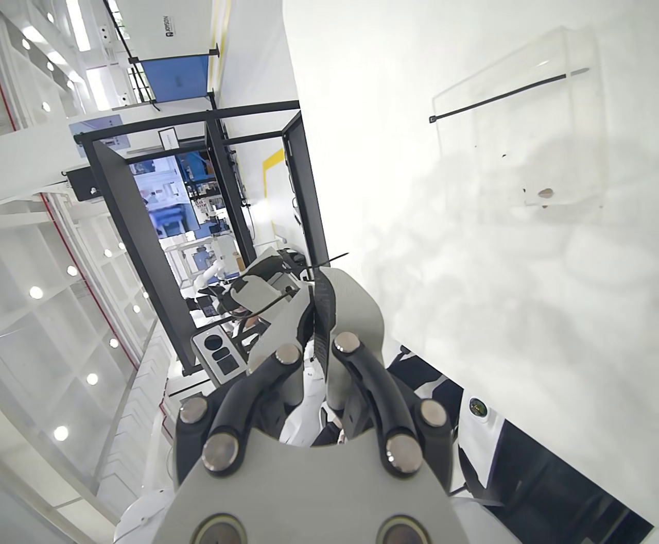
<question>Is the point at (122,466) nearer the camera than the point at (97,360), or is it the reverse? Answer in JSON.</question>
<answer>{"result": "point at (122,466)"}</answer>
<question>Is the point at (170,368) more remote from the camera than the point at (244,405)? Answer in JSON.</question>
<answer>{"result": true}</answer>
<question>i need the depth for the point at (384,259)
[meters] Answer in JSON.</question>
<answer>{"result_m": 0.40}</answer>
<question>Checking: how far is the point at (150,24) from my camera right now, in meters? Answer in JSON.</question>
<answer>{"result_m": 2.48}</answer>
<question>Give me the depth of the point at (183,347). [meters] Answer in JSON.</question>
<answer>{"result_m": 0.80}</answer>
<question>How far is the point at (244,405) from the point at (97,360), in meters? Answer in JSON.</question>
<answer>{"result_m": 4.81}</answer>
